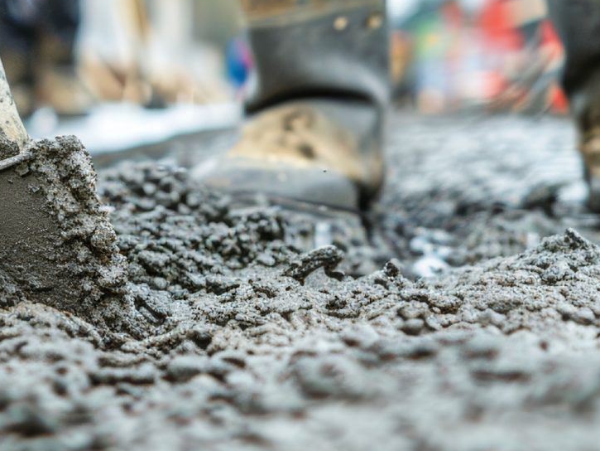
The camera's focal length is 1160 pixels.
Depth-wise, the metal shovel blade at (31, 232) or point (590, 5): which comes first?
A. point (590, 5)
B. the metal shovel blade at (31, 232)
B
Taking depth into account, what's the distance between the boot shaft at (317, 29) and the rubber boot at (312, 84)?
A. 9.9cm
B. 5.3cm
B
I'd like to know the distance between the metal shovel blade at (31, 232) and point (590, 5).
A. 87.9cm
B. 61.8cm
B
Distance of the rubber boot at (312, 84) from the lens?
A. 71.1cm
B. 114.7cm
B
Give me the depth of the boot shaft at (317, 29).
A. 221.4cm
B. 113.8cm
B
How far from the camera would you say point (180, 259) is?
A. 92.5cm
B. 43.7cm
A
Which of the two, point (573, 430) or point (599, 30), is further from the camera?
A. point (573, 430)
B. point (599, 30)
B
